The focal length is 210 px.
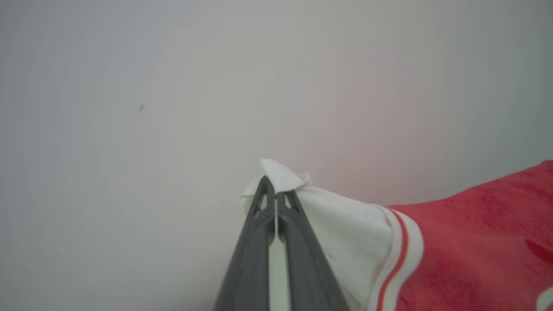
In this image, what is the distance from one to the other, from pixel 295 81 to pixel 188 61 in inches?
6.53

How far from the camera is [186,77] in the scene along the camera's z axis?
0.314m

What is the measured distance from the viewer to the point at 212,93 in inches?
12.64

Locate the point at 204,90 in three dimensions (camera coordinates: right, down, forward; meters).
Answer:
(-0.105, -0.088, 0.320)

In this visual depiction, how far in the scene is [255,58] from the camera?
329 millimetres

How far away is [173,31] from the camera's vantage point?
0.996 ft

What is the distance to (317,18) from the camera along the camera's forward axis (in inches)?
13.25

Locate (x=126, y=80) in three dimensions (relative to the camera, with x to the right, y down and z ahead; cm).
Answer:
(-21.1, -9.7, 30.0)

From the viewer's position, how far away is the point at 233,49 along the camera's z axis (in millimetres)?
321

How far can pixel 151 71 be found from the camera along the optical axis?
0.304 metres

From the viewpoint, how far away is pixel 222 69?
1.055 feet

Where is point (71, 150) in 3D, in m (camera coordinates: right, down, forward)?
(-0.295, 0.005, 0.299)

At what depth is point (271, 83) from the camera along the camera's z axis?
0.338m
